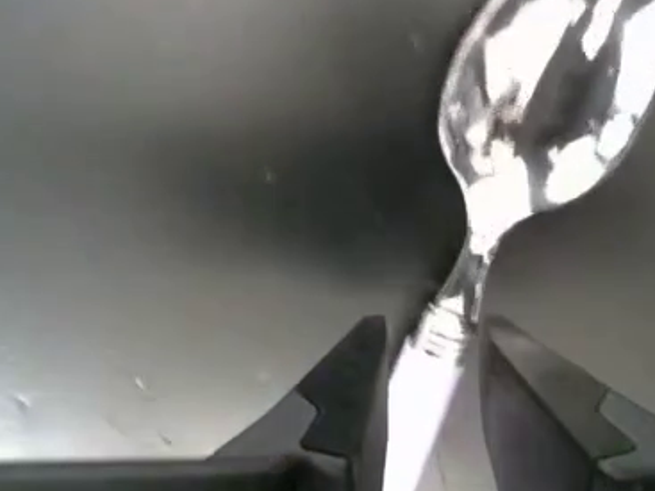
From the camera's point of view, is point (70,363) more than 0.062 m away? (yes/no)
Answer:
Yes.
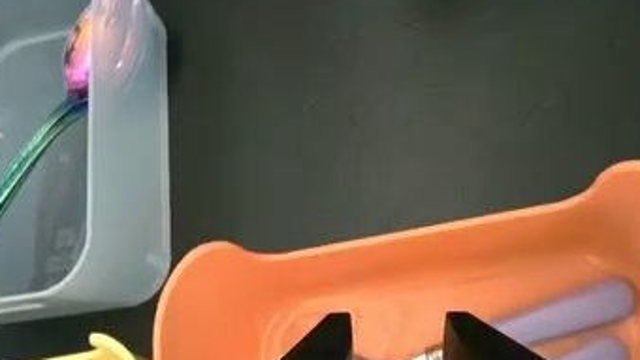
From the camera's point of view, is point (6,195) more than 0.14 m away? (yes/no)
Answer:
Yes.
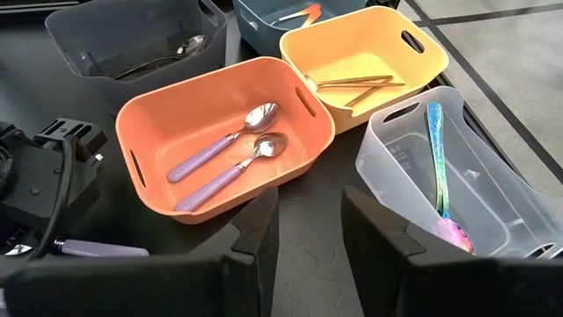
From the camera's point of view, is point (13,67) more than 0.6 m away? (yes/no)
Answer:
No.
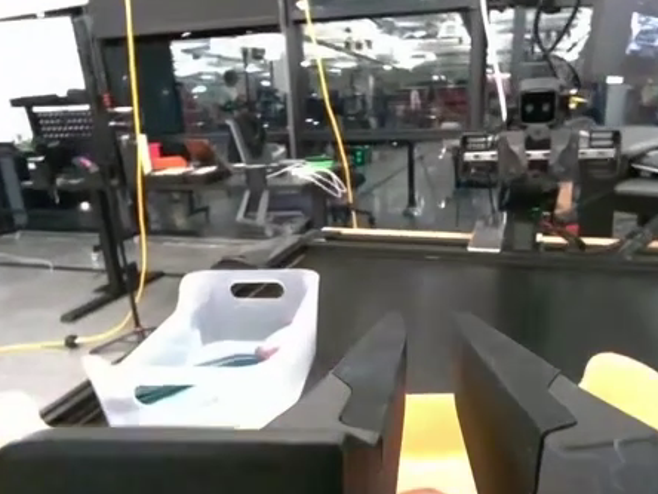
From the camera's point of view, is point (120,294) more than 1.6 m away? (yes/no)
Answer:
Yes.
